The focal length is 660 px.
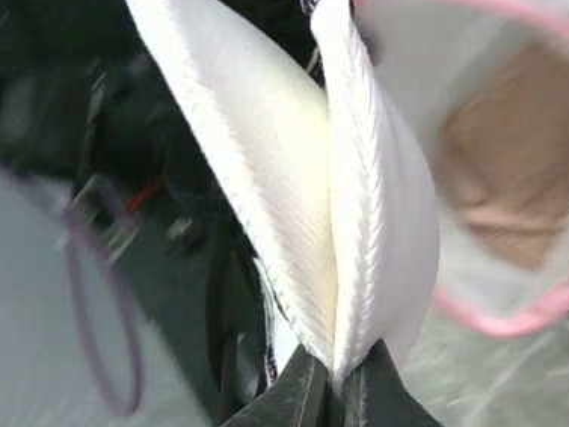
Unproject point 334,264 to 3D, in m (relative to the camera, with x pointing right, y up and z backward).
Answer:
(0.010, -0.010, -0.123)

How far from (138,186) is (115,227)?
52 mm

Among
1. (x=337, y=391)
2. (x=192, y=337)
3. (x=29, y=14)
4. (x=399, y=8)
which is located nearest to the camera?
(x=337, y=391)

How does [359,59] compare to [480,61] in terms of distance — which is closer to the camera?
[359,59]

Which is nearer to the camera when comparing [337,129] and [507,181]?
[337,129]

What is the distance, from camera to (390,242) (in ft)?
0.40

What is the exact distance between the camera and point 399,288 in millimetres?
127

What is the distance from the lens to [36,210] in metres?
0.65

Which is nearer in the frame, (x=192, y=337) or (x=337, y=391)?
(x=337, y=391)

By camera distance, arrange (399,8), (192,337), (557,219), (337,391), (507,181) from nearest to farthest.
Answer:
(337,391) < (399,8) < (557,219) < (507,181) < (192,337)

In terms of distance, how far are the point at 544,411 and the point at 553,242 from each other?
10.4cm

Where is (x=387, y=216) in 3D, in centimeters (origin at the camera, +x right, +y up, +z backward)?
(1.9, -0.1, -12.2)

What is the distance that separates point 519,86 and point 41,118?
0.30 m

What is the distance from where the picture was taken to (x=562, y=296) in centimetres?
28.0

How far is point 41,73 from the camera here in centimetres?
26.3

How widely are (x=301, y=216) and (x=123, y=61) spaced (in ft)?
0.53

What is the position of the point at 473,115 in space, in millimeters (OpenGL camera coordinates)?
(107, 56, -366)

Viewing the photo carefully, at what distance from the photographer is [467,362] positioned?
1.263 ft

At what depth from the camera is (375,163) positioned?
12.1 cm

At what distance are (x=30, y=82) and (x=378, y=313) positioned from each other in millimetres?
384

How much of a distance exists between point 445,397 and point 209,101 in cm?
31.7

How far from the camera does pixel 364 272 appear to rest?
0.387 ft

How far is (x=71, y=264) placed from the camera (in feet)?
2.00
